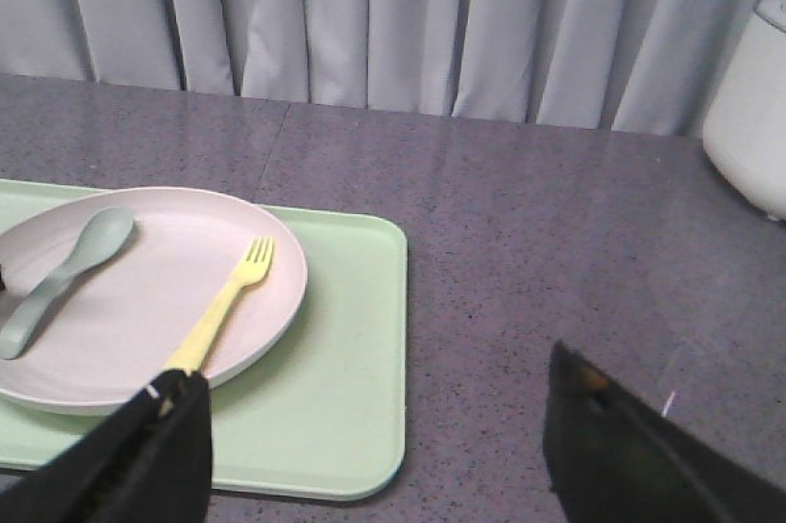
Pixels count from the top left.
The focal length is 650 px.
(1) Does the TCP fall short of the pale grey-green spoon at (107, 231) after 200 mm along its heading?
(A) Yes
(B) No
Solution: A
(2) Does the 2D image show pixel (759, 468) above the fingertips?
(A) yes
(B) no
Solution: B
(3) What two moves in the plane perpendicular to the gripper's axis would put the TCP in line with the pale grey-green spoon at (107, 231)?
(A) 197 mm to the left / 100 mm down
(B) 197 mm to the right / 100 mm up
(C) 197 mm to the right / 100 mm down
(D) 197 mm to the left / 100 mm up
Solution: A
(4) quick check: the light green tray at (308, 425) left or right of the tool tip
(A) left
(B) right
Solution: A
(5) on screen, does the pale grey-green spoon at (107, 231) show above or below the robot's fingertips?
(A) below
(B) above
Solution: B
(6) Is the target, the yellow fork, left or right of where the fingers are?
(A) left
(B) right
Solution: A
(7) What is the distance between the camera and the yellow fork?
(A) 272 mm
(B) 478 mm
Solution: B
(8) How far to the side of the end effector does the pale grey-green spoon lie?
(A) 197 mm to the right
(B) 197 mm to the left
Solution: B
